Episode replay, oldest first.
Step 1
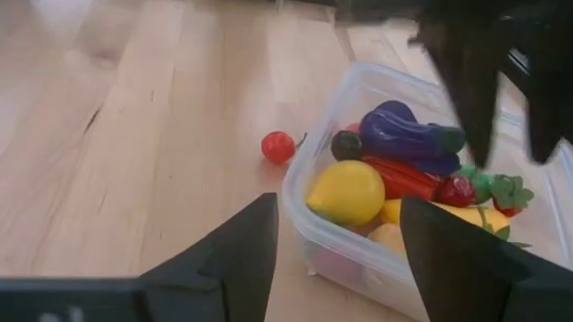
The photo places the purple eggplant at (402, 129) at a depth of 24cm.
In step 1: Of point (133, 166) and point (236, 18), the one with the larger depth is point (236, 18).
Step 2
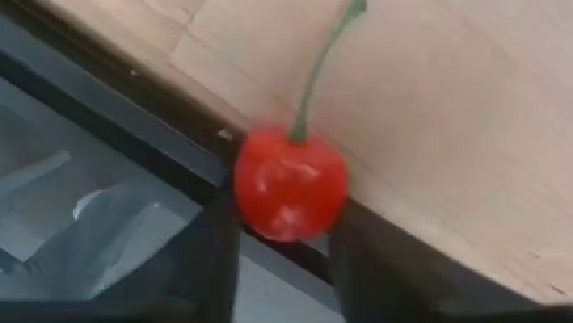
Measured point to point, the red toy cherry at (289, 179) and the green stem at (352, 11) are 4cm apart.
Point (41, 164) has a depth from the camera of 100cm.
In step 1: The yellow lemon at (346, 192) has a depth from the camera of 22cm.
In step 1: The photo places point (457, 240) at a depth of 7cm.
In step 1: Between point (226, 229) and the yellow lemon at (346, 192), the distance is 15cm.
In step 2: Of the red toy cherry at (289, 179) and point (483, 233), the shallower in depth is the red toy cherry at (289, 179).
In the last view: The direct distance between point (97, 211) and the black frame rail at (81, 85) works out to 80cm.
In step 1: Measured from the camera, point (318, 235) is 16cm away.
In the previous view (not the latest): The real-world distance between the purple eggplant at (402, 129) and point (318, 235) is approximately 12cm.
